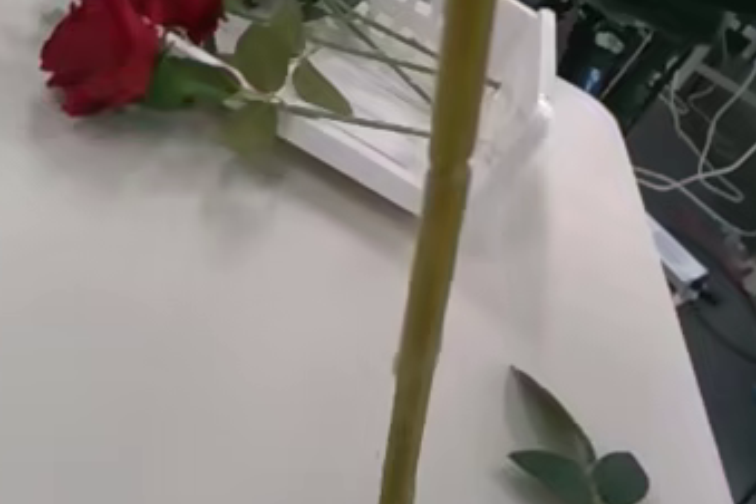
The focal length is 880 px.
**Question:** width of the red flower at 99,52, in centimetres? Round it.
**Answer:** 7 cm

